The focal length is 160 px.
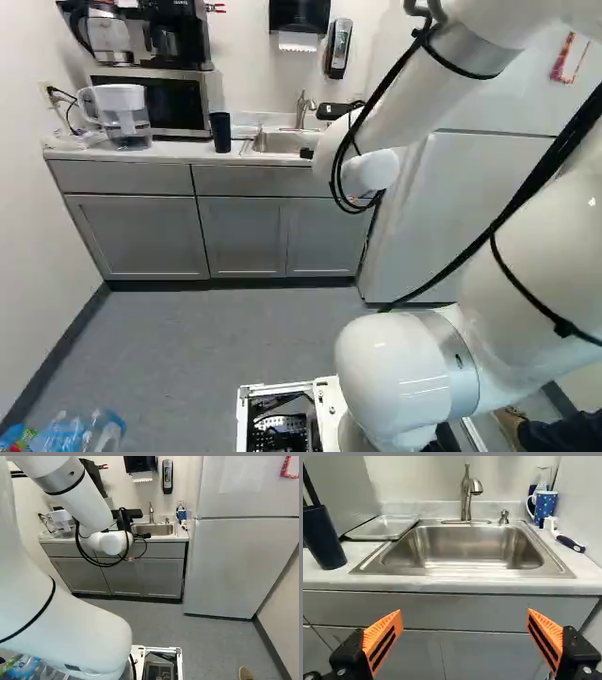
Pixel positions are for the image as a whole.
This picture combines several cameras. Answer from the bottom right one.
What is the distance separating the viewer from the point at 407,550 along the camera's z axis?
2.165 ft

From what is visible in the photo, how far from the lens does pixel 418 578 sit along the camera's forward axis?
16.29 inches

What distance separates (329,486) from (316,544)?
0.281 metres

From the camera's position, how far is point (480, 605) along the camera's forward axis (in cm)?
41.5

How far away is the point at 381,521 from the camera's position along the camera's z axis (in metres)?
0.852

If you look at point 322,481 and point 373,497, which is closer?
point 322,481

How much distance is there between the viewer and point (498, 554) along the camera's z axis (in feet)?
2.532

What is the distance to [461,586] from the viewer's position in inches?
15.49

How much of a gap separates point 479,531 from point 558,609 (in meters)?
0.476

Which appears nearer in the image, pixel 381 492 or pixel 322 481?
pixel 322 481

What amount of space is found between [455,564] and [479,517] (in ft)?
0.912

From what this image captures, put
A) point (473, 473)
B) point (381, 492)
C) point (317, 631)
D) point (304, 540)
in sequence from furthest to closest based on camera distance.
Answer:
point (381, 492) > point (473, 473) > point (317, 631) > point (304, 540)

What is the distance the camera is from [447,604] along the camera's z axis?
1.394 feet

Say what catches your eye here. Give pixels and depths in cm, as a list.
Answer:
- steel sink (463, 547): 79.1 cm
- shallow pale tray (383, 528): 76.3 cm

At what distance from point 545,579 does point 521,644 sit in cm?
23.6

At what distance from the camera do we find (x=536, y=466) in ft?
2.369

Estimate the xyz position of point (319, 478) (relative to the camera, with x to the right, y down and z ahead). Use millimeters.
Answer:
(-423, -282, 540)

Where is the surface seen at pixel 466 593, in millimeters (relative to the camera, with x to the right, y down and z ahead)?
(36, 67, 405)
